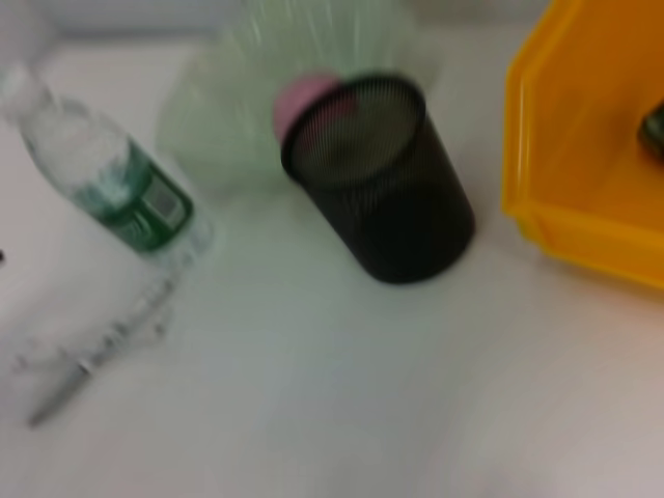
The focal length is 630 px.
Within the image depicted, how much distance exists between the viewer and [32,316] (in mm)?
527

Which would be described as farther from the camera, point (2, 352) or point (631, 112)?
point (2, 352)

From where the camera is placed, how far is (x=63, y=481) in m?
0.410

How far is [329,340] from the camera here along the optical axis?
1.263ft

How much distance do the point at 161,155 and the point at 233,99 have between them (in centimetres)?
9.2

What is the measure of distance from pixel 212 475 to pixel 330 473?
76 mm

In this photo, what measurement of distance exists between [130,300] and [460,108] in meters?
0.287

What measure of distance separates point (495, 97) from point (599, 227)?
0.624ft

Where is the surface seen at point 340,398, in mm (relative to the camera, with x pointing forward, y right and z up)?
(359, 1, -84)

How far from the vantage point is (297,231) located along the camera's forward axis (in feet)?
1.484

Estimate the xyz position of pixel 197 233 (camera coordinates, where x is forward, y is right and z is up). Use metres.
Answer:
(0.474, -0.106, 0.013)

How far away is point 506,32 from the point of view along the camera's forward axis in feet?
1.570

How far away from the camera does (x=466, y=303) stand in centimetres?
36.0

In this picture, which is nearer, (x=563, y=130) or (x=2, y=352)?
(x=563, y=130)

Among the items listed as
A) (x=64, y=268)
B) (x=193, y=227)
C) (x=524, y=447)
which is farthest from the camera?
(x=64, y=268)

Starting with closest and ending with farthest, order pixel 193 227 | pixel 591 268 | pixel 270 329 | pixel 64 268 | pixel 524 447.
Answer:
pixel 524 447 < pixel 591 268 < pixel 270 329 < pixel 193 227 < pixel 64 268

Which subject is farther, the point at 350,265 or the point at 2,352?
the point at 2,352

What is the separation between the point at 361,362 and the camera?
0.366 metres

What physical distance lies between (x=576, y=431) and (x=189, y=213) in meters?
0.299

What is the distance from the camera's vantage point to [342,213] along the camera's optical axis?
333 mm

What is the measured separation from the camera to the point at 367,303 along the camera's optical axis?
1.277ft

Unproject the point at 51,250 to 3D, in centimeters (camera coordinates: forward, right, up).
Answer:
(57.2, -25.9, 0.1)

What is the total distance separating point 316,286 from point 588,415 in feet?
0.602
